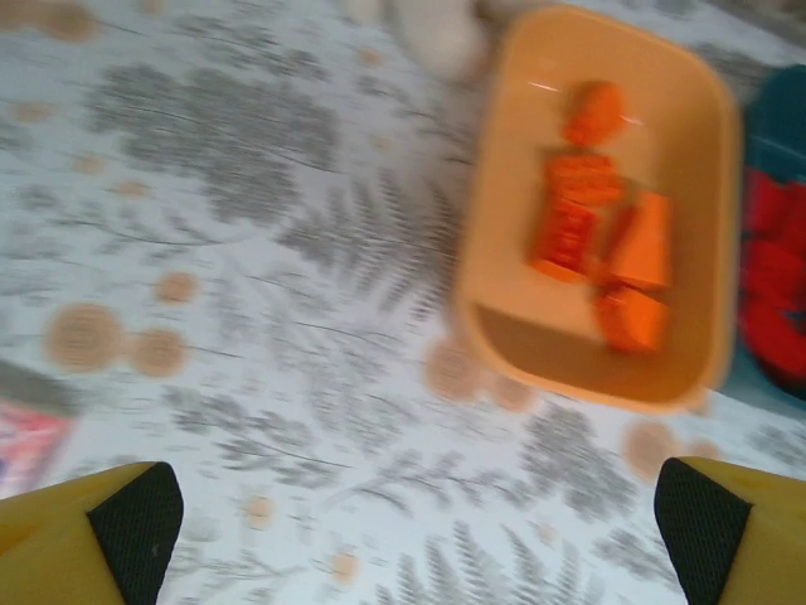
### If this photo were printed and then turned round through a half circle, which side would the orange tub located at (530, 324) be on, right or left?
left

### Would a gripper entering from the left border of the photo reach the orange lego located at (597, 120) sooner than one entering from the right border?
no

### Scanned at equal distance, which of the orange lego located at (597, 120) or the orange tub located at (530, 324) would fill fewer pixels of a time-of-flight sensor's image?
the orange lego

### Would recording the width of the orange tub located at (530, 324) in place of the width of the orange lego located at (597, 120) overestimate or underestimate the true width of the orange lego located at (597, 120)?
overestimate

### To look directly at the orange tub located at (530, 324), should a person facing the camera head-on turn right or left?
left

